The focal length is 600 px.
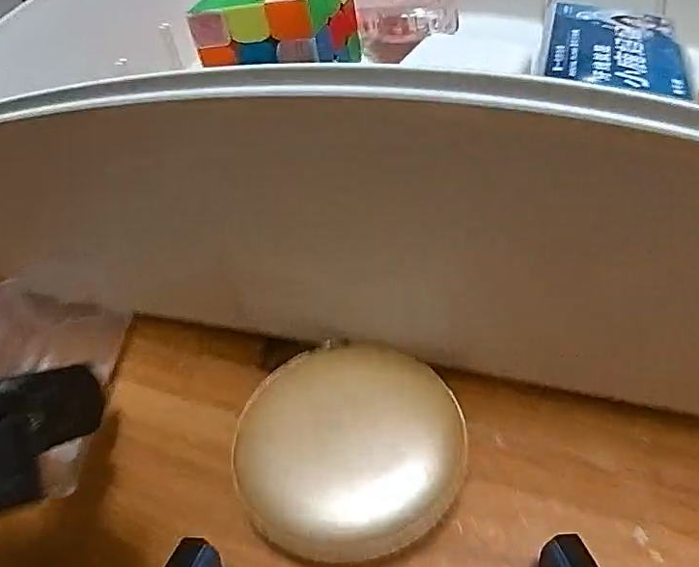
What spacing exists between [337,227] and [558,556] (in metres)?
0.07

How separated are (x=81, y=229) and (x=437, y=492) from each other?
0.355 ft

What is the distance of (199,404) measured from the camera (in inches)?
6.02

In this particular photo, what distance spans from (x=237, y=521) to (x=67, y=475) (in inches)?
2.13

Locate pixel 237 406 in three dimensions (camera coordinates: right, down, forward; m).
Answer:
(-0.029, 0.031, 0.150)

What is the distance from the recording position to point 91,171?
0.12 m

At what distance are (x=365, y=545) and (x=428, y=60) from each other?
17.0 centimetres

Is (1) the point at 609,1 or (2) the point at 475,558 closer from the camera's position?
(2) the point at 475,558

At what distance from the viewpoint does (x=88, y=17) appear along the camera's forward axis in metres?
0.22

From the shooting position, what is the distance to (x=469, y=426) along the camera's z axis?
0.14m

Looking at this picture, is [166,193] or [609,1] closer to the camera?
[166,193]

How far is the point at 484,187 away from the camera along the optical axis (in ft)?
0.31

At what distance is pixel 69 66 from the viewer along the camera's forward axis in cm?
21.9

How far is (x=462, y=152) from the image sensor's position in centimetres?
9.0

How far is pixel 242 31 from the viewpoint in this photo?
0.718ft

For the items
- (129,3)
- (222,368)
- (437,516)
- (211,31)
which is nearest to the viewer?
(437,516)

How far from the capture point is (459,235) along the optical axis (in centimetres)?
10.5

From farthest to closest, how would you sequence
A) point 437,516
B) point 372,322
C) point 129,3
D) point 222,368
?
point 129,3, point 222,368, point 372,322, point 437,516

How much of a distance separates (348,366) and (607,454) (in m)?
0.06

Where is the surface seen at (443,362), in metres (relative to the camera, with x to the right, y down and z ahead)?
(0.023, 0.019, 0.140)

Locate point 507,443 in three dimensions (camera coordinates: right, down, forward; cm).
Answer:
(3.7, 3.7, 13.2)

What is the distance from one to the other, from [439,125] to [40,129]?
85 millimetres

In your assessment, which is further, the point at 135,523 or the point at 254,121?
the point at 135,523
